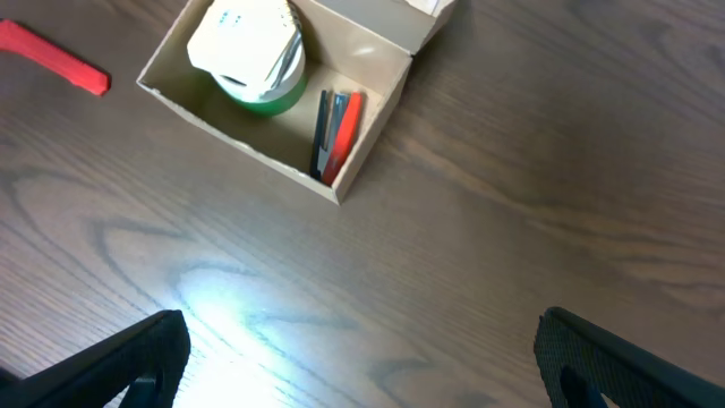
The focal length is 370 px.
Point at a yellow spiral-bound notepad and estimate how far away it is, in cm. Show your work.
Pixel: (245, 33)
Endpoints: (189, 41), (291, 41)
Size in the image = 291 - 189 = 102 px
Real size ≈ 8.7 cm
Depth = focal length * real size / size in the image = 370 * 8.7 / 102 = 31.6 cm
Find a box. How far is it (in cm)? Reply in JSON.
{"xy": [364, 34], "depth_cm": 32.0}
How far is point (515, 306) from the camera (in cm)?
38.2
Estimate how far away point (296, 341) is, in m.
0.38
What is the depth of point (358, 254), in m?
0.39
